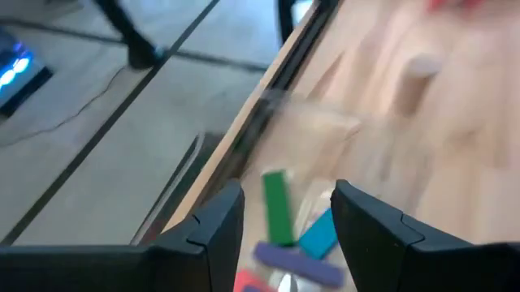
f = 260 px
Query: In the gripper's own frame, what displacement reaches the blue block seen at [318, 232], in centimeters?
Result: Right by 3.9 cm; down by 9.3 cm; forward by 9.6 cm
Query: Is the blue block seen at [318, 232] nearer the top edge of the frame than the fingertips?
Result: No
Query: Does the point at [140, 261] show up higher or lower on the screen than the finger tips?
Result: Lower
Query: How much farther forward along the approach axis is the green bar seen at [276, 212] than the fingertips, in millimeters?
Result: 117 mm
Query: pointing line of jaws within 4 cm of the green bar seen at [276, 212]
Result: No
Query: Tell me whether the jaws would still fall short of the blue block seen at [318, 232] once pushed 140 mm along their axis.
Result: No
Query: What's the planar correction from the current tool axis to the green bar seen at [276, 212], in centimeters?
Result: Right by 0.3 cm; down by 8.7 cm
